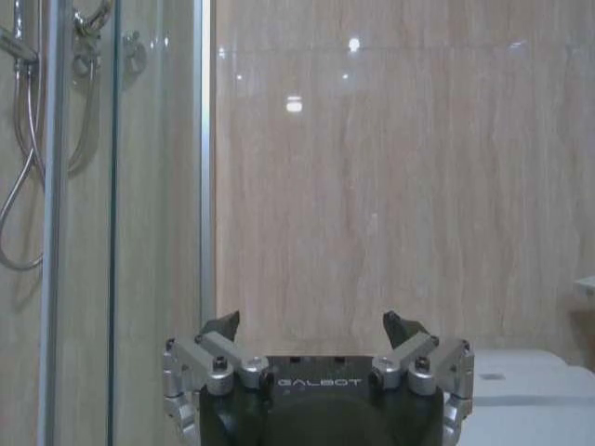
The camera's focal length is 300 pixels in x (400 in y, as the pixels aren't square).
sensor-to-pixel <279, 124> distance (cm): 81.6
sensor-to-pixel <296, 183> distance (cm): 81.0
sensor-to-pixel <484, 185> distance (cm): 81.8
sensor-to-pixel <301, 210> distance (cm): 80.8
